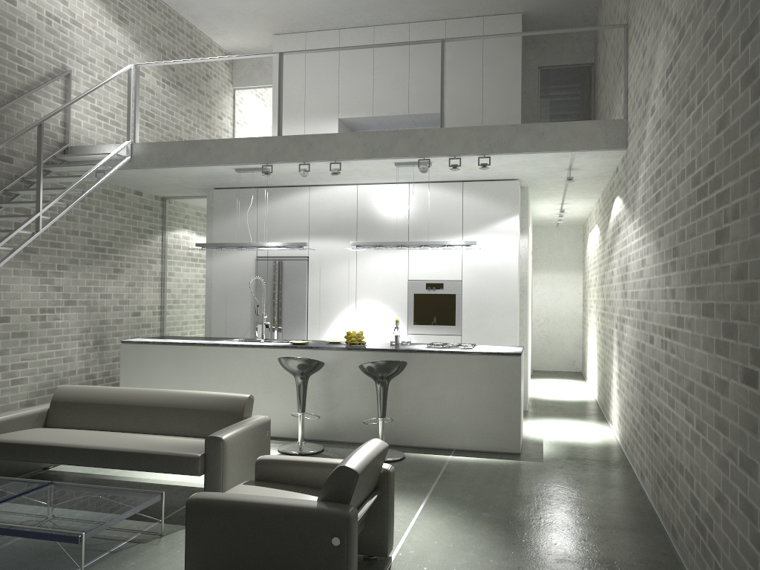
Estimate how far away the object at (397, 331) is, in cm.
723.8
